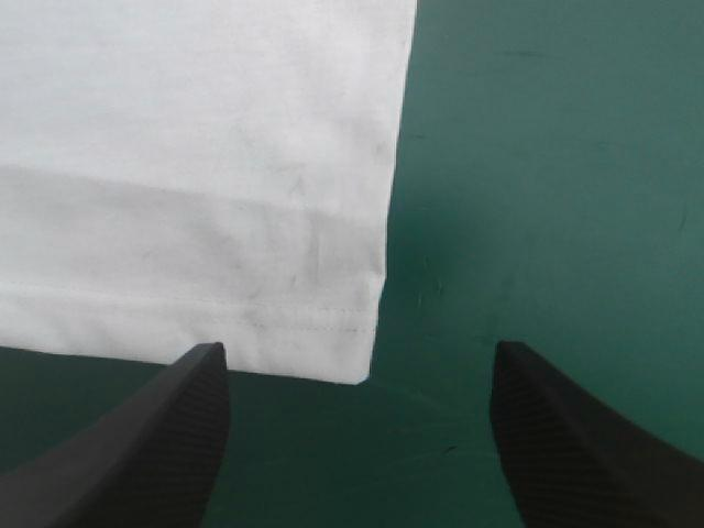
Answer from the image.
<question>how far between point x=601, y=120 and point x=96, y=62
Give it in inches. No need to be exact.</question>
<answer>Approximately 6 inches.</answer>
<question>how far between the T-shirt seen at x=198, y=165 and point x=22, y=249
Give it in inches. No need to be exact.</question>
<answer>Approximately 2 inches.</answer>
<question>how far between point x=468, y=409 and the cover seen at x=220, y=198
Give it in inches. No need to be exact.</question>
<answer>Approximately 4 inches.</answer>
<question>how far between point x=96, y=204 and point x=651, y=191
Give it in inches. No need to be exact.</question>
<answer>Approximately 7 inches.</answer>
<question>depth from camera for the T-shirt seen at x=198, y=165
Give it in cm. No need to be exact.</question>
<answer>I'd say 16 centimeters.</answer>
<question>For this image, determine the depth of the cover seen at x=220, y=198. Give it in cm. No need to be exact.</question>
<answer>Its depth is about 16 centimeters.</answer>
